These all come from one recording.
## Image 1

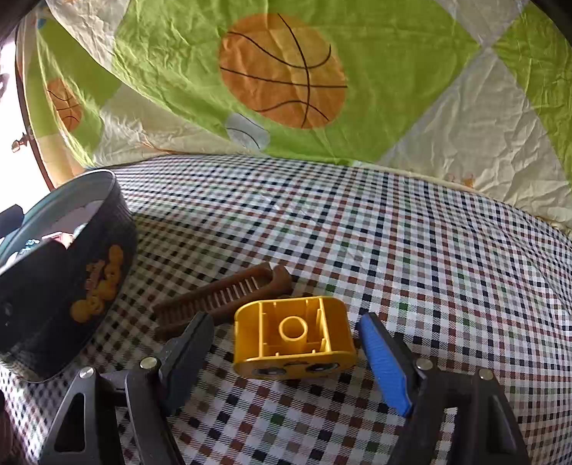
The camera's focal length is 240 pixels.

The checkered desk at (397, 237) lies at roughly 200 mm from the camera.
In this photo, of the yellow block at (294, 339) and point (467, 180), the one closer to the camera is the yellow block at (294, 339).
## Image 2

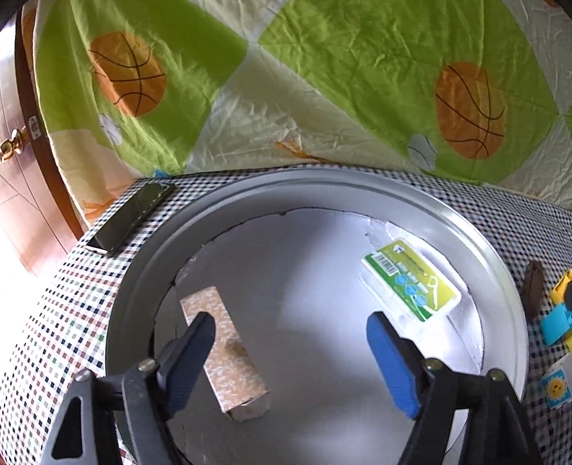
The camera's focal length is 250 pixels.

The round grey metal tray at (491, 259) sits 142 mm from the camera.
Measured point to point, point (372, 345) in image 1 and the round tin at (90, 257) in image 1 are 192 mm apart.
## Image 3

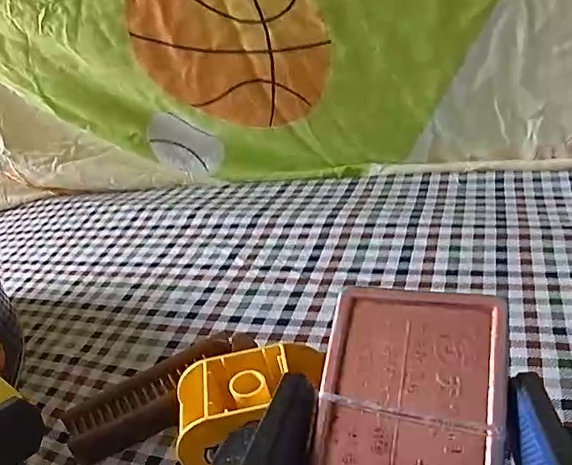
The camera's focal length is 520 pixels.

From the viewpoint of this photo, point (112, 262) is 359 mm away.
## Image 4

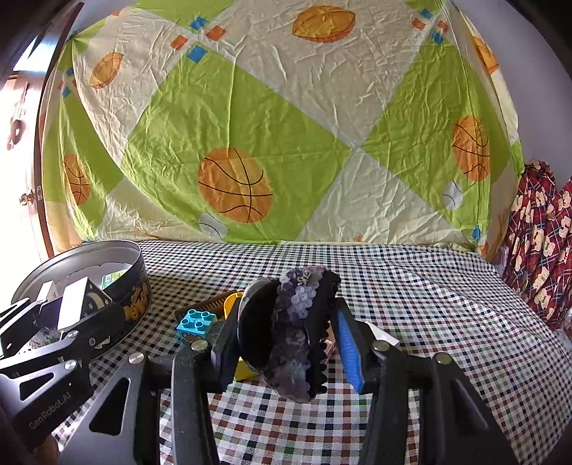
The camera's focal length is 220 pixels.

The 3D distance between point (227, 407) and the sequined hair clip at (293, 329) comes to 120 mm.
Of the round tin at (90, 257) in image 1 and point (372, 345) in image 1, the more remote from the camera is the round tin at (90, 257) in image 1.
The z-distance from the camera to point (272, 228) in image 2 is 232 mm.
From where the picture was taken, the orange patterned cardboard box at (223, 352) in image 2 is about 111 mm away.
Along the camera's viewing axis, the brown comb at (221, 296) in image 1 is 147 mm out.
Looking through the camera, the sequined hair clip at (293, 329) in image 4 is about 94 mm away.
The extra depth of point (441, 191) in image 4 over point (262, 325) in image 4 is 298 mm.
